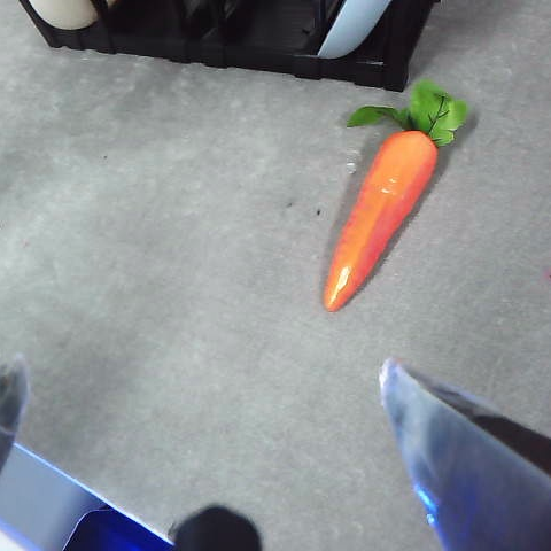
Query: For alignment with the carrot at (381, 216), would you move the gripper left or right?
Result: right
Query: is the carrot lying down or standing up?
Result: lying down
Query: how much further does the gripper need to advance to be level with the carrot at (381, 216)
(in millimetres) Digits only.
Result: 230
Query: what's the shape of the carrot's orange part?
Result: long, tapering to a tip
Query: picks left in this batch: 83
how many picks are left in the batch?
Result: 83 picks
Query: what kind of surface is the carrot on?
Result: plain grey, slightly mottled surface
